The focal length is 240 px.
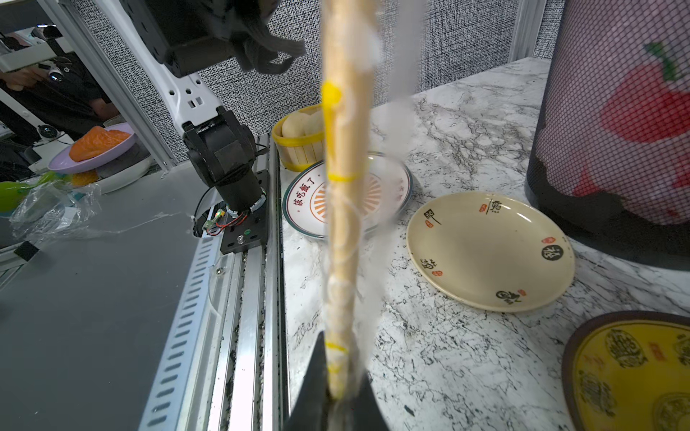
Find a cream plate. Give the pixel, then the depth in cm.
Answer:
(484, 249), 26.9 cm

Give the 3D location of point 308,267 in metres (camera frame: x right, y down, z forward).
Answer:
(-0.037, 0.070, 0.314)

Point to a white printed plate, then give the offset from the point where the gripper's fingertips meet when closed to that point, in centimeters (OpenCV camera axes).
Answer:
(310,201), offset (-4.4, -6.3, 30.8)

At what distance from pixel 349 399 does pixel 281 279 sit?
26.2 centimetres

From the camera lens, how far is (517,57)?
0.687 metres

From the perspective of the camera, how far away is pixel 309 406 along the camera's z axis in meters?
0.062

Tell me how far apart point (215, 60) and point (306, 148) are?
271mm

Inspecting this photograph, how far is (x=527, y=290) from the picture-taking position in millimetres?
224

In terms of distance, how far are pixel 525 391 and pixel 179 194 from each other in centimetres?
62.7

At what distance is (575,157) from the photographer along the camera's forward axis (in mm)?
226

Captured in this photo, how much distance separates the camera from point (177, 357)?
0.859 ft

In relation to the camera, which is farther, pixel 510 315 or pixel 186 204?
pixel 186 204

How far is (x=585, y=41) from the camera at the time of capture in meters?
0.193

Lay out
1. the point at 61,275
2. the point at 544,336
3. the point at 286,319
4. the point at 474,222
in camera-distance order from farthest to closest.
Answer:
the point at 61,275
the point at 474,222
the point at 286,319
the point at 544,336

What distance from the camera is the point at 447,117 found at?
51.8 centimetres

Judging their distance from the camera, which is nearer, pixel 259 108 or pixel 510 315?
pixel 510 315

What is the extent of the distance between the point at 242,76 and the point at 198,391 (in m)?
0.616

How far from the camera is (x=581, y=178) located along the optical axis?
0.231 metres

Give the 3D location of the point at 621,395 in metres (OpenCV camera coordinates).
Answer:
(0.194, 0.118, 0.164)
